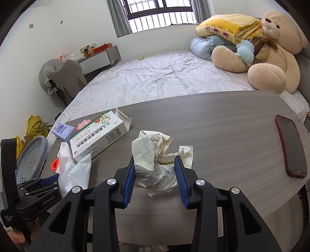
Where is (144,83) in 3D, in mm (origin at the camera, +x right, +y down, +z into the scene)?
(-64, -287, 653)

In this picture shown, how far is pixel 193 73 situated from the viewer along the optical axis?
654 mm

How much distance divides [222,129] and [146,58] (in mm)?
1357

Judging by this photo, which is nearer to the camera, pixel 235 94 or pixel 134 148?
pixel 134 148

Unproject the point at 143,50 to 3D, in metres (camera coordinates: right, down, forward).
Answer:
(-0.174, -1.153, 1.389)

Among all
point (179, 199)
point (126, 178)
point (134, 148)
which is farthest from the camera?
point (179, 199)

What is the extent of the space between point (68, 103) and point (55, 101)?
0.282m

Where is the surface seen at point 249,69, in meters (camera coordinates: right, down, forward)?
(0.523, -0.349, 0.441)

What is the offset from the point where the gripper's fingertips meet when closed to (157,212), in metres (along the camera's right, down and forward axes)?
(0.002, 0.068, 0.001)

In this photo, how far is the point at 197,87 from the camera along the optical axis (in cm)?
50.9

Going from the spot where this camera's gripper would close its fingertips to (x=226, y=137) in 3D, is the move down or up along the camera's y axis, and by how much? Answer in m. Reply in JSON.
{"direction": "up", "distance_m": 0.027}

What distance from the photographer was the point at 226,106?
244 millimetres

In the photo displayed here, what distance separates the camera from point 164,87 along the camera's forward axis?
570 mm

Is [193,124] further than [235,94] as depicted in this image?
No

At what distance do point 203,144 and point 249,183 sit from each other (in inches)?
4.05

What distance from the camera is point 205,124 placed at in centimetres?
21.8

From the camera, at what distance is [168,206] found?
133 millimetres

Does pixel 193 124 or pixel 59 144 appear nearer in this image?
pixel 193 124

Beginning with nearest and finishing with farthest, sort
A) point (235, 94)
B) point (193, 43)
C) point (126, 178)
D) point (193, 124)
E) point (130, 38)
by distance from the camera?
point (126, 178) < point (193, 124) < point (235, 94) < point (193, 43) < point (130, 38)

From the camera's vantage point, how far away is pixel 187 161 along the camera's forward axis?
129 mm

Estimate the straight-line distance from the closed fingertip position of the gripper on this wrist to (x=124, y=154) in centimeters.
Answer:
9.8

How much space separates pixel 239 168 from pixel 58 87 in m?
1.789

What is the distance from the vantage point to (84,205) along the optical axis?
58mm

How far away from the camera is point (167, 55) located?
1.142m

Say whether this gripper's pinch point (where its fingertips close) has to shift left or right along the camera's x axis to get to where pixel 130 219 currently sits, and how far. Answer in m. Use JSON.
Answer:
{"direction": "left", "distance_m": 0.035}

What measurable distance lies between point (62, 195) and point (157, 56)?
144.8 cm

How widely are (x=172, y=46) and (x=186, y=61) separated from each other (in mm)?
741
